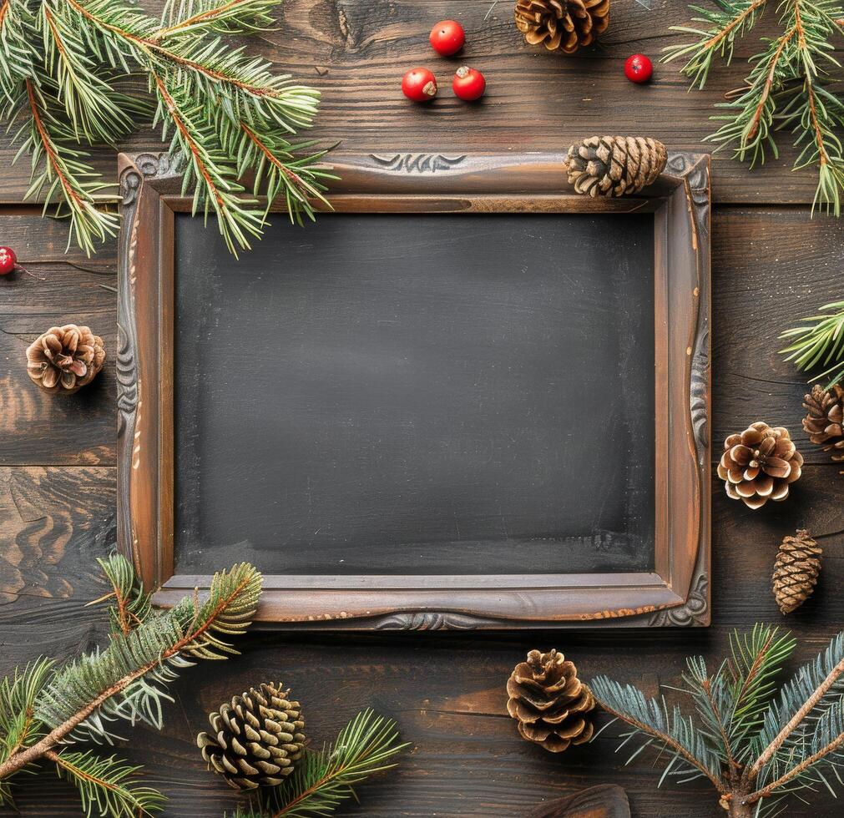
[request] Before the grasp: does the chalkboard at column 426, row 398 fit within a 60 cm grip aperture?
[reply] yes
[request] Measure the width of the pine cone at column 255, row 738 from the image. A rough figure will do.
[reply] around 5 cm
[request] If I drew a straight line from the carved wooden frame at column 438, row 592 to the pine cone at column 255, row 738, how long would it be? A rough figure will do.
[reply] around 11 cm
